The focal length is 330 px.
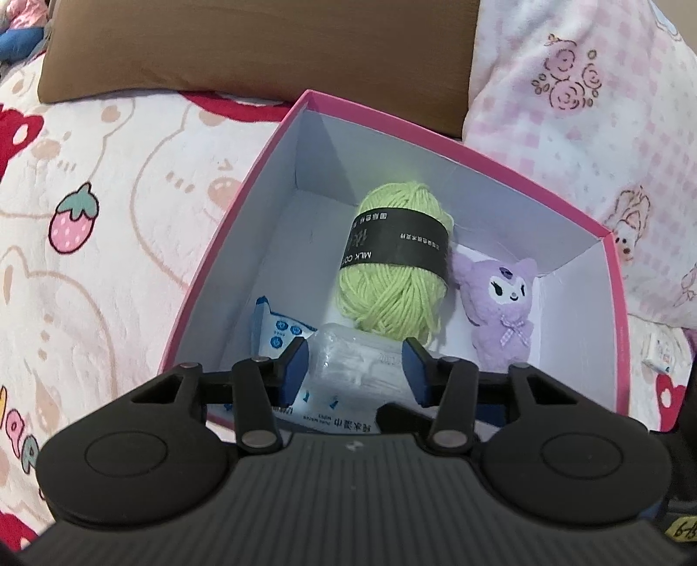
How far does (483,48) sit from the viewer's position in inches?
9.22

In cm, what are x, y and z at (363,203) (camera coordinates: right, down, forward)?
(0.9, -4.9, 24.0)

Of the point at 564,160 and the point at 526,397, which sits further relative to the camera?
the point at 564,160

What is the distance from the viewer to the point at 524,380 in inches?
3.21

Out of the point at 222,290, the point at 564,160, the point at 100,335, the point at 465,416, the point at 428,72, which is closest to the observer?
the point at 465,416

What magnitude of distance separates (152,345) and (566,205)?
341 millimetres

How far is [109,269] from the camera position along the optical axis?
217mm

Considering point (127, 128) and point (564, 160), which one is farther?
point (127, 128)

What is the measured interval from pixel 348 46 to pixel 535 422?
32.6 cm

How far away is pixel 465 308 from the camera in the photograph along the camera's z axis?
26.1 cm

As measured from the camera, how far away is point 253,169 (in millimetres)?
162

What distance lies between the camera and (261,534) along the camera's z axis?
0.036m

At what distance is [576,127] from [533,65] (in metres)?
0.072

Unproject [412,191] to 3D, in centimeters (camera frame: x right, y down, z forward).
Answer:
(4.4, -5.6, 22.9)

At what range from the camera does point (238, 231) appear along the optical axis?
0.547ft

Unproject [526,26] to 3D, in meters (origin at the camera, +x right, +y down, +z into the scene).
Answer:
(0.157, -0.217, 0.198)

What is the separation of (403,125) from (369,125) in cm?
2.4

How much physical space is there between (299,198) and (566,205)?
232 millimetres

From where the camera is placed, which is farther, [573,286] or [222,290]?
[573,286]

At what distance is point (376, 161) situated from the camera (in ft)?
0.790

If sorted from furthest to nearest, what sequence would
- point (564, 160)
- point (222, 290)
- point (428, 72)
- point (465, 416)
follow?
1. point (428, 72)
2. point (564, 160)
3. point (222, 290)
4. point (465, 416)

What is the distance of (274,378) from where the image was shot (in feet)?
0.335
